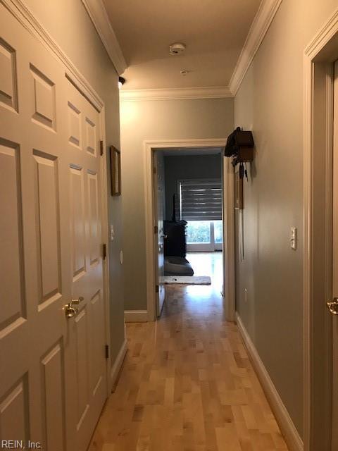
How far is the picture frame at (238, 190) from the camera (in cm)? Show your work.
Edges: (238, 171), (238, 209)
True size ≈ 38.7 cm
Apparent size = 209 − 171 = 38 px
Focal length ≈ 360 px
Depth = focal length × true size ÷ apparent size = 360 × 38.7 ÷ 38 = 366.6 cm
